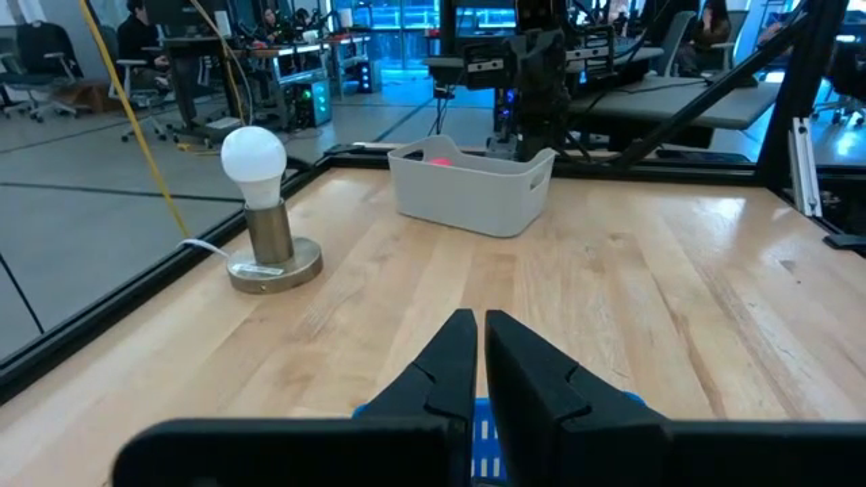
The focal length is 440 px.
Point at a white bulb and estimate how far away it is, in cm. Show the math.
Position in the image: (253, 150)
Edges: (253, 126), (253, 209)
Apparent size = 209 - 126 = 83 px
True size ~ 7.8 cm
Depth = focal length * true size / apparent size = 440 * 7.8 / 83 = 41.3 cm
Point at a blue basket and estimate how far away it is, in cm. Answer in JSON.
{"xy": [489, 464], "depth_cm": 24.6}
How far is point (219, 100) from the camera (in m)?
4.58
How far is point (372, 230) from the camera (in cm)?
56.5
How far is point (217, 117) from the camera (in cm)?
452.0
